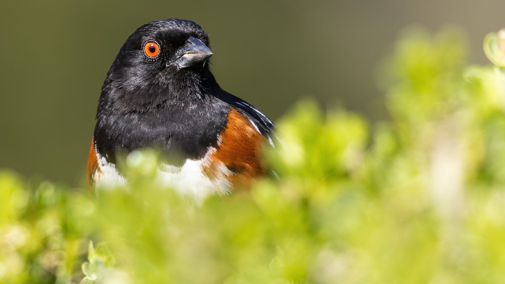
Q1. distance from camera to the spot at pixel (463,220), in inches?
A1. About 7.7 in.

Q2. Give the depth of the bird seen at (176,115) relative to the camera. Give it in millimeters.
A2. About 359 mm.

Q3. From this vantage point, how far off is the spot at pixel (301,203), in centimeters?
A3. About 20.8 cm.

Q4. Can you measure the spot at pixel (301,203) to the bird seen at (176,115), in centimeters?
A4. About 15.9 cm.

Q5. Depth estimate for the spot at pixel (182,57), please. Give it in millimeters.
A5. About 376 mm.

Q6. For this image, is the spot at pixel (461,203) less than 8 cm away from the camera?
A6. No.

